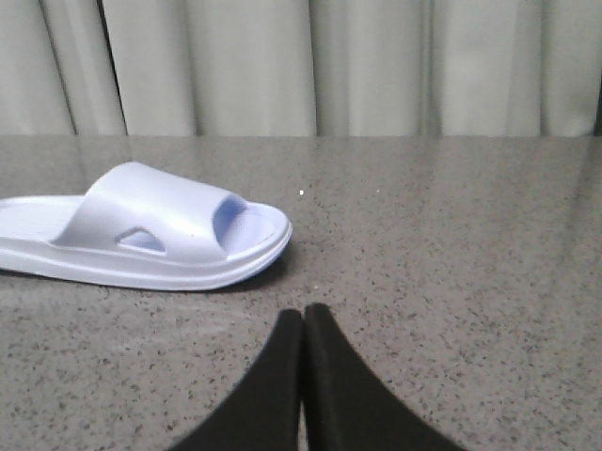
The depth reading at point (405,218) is 38.1 cm.
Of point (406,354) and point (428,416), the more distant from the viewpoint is point (406,354).
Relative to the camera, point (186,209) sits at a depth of 29.4 cm.
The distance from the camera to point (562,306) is 26.7 cm.
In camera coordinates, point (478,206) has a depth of 40.0 cm.
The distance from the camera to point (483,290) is 28.3 cm.
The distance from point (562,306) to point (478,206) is 14.6 cm.
